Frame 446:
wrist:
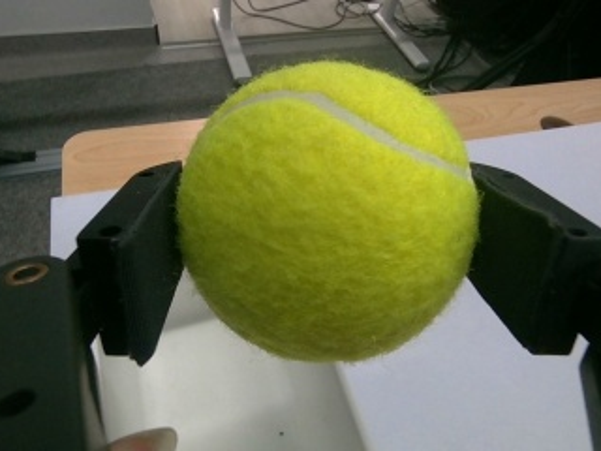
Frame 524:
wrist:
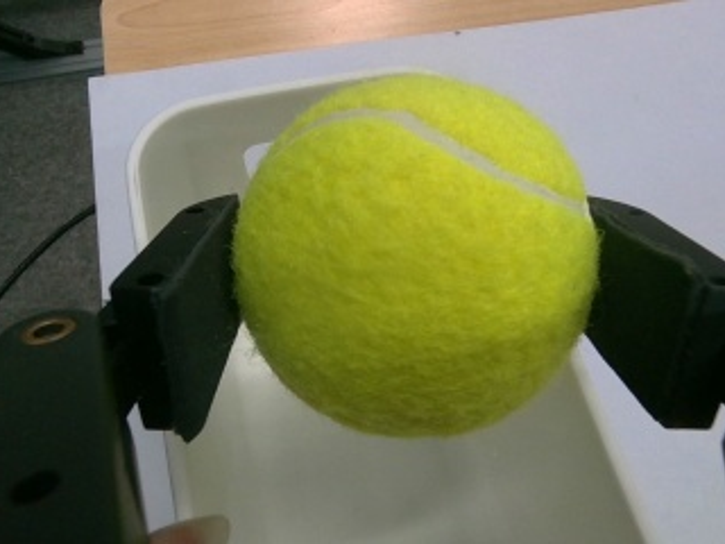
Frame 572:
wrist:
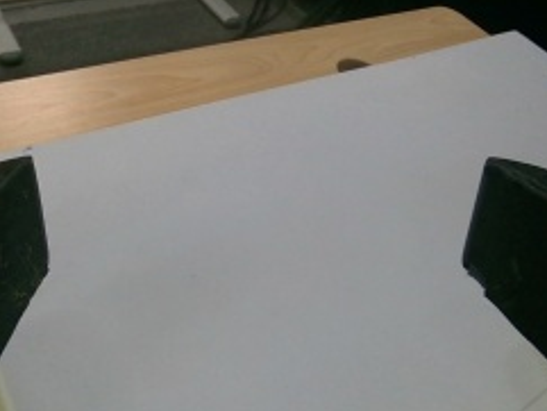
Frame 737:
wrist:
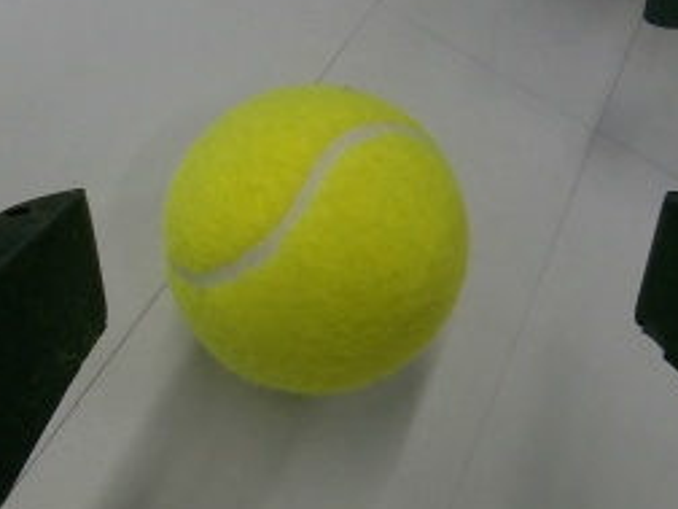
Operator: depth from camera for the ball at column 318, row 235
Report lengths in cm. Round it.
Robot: About 10 centimeters
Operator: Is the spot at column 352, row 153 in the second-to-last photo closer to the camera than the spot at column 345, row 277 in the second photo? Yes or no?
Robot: No
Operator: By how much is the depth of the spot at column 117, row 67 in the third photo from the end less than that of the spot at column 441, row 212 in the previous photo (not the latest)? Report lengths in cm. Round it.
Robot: 10 centimeters
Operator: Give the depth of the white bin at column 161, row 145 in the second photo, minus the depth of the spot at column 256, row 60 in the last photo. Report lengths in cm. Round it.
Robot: -5 centimeters
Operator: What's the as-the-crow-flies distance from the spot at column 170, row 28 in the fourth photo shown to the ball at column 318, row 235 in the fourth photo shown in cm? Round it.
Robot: About 12 centimeters
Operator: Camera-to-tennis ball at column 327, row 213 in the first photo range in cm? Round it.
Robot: About 8 centimeters
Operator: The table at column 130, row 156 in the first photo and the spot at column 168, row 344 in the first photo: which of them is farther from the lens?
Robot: The table at column 130, row 156 in the first photo
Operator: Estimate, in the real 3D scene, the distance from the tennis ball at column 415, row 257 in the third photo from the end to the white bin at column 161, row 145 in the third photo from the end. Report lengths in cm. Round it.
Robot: About 10 centimeters
